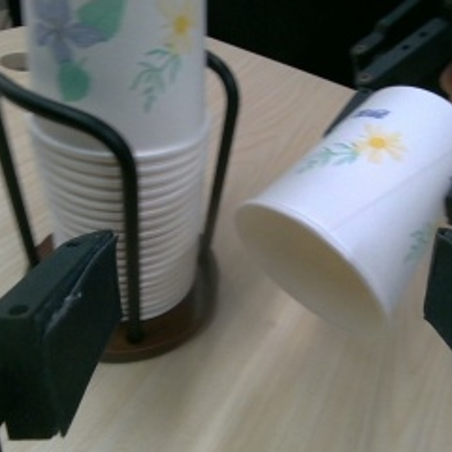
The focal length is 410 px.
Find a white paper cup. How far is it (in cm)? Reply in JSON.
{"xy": [338, 226], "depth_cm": 12.1}
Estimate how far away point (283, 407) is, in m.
0.202
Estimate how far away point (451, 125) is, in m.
0.148
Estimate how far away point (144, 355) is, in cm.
20.3
